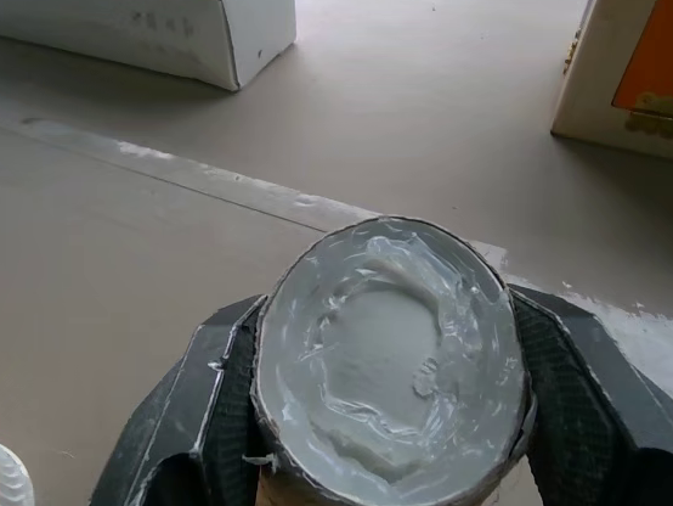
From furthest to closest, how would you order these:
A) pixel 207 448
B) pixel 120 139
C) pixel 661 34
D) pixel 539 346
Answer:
pixel 120 139, pixel 661 34, pixel 539 346, pixel 207 448

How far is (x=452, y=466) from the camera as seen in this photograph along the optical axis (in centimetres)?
7.4

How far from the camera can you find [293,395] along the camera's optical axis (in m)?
0.079

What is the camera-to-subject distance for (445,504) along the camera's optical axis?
0.070 meters

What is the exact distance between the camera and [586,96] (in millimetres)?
273

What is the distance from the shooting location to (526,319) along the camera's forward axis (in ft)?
0.284

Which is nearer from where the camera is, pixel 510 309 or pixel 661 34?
pixel 510 309

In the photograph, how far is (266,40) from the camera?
1.089ft

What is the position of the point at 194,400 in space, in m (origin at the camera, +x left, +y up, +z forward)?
(0.019, -0.020, 0.065)

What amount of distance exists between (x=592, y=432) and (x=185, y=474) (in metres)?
0.054

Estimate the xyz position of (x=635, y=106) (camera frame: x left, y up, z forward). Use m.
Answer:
(-0.166, 0.081, 0.263)

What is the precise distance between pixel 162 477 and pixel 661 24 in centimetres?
29.2

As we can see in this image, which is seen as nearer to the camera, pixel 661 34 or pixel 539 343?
pixel 539 343

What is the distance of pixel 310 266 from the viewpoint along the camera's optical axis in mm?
92

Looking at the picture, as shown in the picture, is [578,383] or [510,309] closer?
[578,383]

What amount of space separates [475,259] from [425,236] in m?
0.011

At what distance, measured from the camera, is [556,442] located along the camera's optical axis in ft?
0.242

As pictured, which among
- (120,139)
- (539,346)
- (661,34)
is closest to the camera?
(539,346)

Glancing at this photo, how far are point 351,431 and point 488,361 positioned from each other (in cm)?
2.7

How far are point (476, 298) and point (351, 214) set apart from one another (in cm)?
14.8

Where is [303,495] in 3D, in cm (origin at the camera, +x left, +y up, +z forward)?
(0.5, -3.8, 7.4)

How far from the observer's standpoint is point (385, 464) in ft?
0.242
